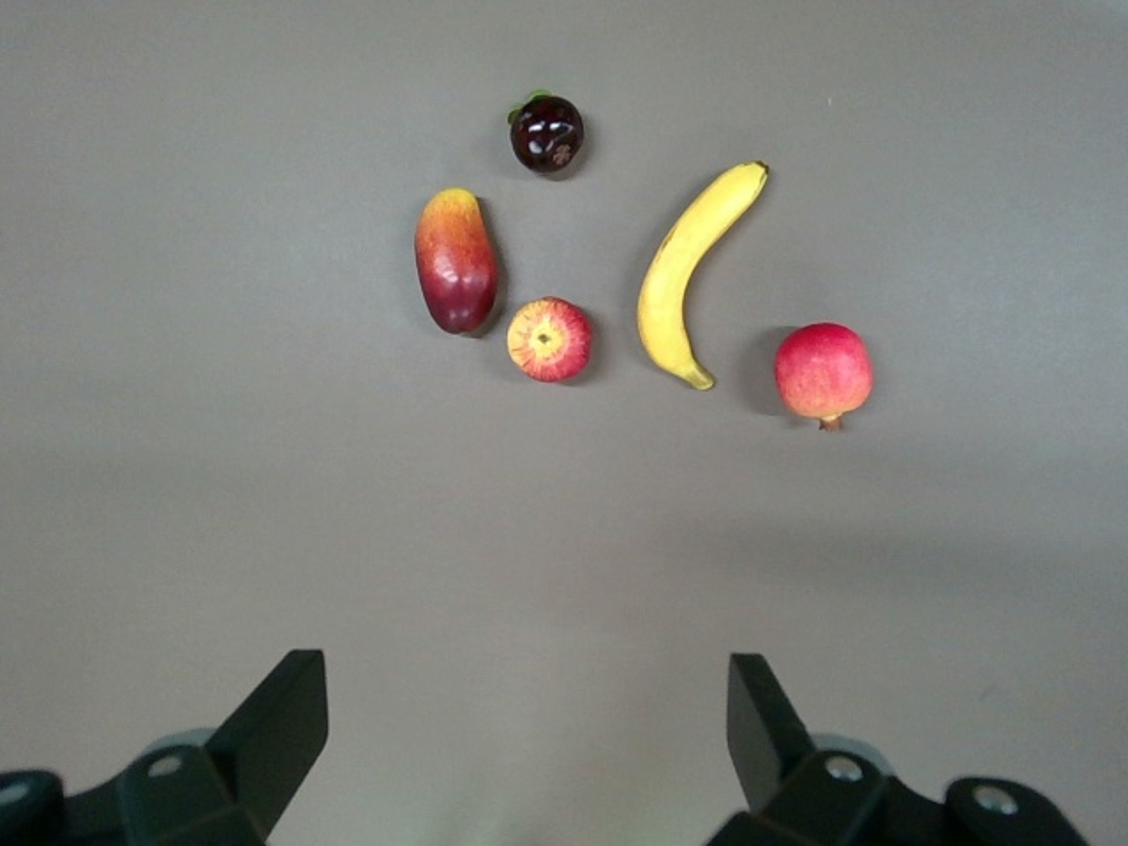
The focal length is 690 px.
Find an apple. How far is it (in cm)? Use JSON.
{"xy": [547, 339], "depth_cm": 55.8}
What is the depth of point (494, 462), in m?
0.641
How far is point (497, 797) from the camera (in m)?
0.685
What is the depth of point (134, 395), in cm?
67.2
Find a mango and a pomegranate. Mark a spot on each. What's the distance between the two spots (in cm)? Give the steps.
Mango: pixel (455, 258), depth ≈ 56.6 cm
Pomegranate: pixel (822, 371), depth ≈ 52.6 cm
Offset in the image plane ≈ 30.5 cm
Depth offset = 56.6 - 52.6 = 4.0 cm
Distance = √(offset in the image plane² + depth offset²) = √(30.5² + 4.0²) = 30.8 cm
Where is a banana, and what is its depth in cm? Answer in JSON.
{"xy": [672, 275], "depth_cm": 55.9}
